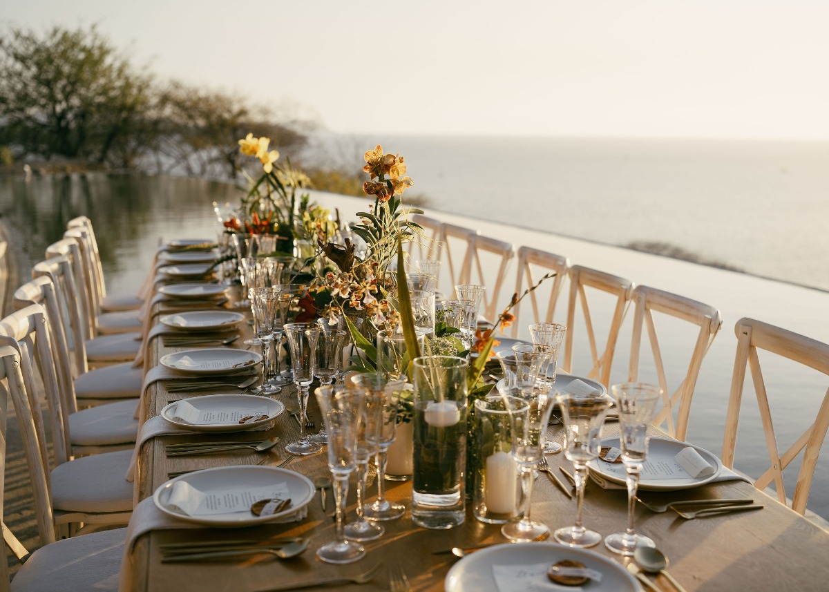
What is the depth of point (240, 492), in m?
1.386
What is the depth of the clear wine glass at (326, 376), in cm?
160.9
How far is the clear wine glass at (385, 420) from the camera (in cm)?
121.3
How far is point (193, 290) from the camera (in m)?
3.293
